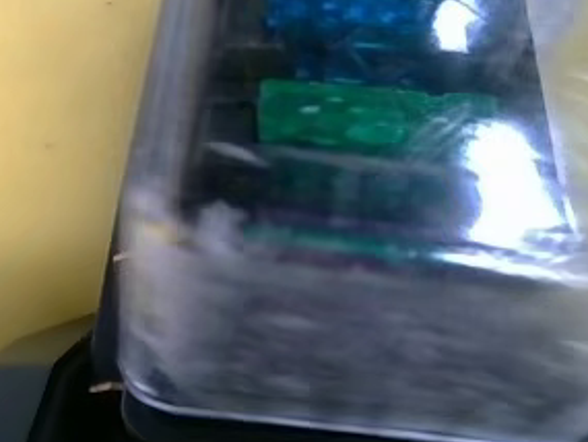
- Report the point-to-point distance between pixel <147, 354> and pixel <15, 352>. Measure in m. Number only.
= 0.022
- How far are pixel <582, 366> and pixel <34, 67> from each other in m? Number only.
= 0.098
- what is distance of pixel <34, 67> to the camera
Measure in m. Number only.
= 0.128
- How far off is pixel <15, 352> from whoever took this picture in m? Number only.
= 0.076
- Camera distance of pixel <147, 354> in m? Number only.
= 0.061
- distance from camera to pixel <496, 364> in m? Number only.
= 0.062
